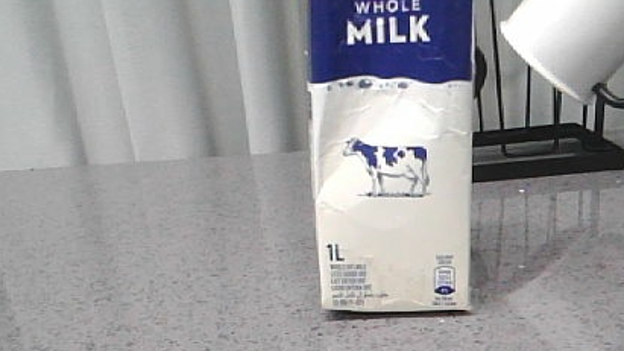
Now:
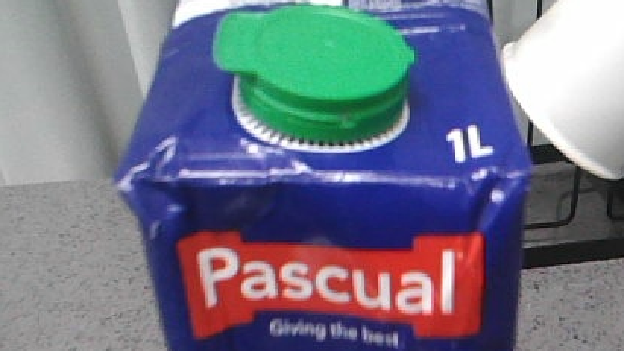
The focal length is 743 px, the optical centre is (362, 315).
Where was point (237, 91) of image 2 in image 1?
out of view
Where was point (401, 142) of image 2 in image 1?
out of view
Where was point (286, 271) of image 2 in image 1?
out of view
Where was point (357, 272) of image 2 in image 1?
out of view
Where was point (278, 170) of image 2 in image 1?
out of view
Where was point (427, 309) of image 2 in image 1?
out of view
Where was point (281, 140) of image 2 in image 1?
out of view
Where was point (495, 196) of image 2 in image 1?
out of view
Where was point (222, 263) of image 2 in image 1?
out of view
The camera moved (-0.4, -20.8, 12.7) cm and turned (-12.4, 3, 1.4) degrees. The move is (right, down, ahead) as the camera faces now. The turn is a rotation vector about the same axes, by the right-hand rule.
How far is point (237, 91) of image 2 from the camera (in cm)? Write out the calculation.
Match in image 1: out of view, so can't triangulate
Depth ~ 13.5 cm
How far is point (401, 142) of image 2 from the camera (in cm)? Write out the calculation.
Match in image 1: out of view, so can't triangulate
Depth ~ 12.8 cm
